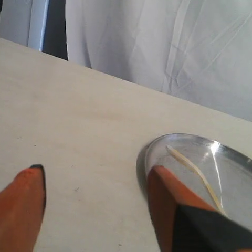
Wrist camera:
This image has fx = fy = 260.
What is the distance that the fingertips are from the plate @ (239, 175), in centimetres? Distance is 41.7 centimeters.
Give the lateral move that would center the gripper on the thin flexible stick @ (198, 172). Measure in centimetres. Roughly 16.7 centimeters to the right for the thin flexible stick @ (198, 172).
